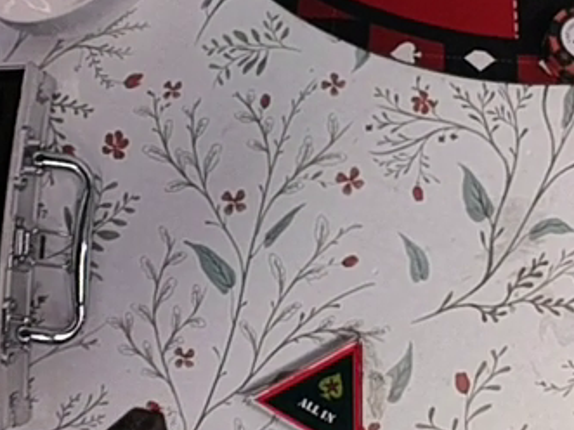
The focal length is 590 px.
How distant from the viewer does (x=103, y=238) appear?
324mm

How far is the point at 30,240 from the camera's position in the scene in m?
0.314

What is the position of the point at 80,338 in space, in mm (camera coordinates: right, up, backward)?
(-117, -70, -317)

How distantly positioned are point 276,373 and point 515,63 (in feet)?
0.691

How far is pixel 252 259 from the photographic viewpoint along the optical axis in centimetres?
30.8

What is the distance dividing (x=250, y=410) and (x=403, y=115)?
6.89 inches

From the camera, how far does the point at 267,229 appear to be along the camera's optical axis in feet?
1.016

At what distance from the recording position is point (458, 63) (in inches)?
12.00

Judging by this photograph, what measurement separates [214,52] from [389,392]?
0.209 m

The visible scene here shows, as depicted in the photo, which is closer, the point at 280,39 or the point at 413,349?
the point at 413,349

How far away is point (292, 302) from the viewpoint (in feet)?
0.990

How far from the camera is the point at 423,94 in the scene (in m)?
0.308

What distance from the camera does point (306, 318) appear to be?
30.0 centimetres

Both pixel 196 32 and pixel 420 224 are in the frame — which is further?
pixel 196 32

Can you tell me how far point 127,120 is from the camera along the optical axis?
332 millimetres

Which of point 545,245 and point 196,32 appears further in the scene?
point 196,32

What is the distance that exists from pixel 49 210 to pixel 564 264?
0.943ft

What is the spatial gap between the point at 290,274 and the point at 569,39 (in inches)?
7.68

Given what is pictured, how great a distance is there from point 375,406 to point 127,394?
13.2cm

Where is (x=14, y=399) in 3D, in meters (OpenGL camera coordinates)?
(-0.153, -0.104, -0.300)

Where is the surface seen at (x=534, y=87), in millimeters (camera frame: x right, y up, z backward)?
(135, 69, -298)
